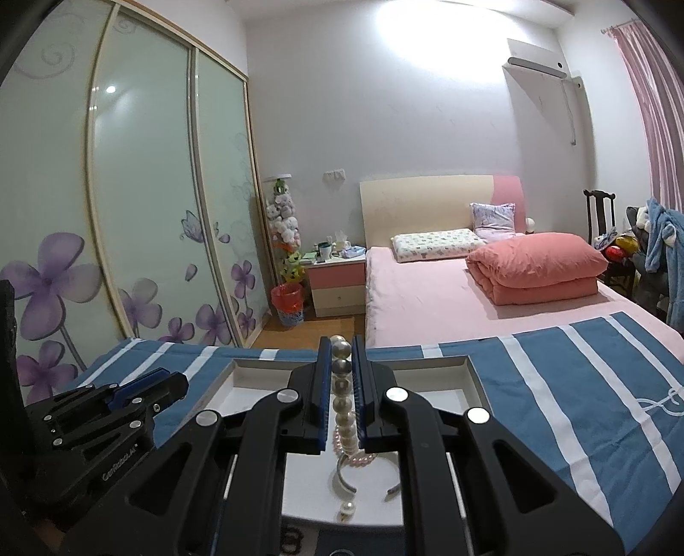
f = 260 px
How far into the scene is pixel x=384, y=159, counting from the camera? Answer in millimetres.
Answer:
2020 mm.
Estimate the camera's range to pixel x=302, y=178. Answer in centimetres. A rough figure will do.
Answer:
214 cm.
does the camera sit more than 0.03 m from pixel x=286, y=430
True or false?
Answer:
True.
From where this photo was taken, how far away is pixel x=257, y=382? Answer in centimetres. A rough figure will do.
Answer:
34 cm.
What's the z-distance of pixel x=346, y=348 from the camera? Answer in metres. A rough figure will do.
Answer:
0.12 m.
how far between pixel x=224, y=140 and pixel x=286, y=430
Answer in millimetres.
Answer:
2061 mm.
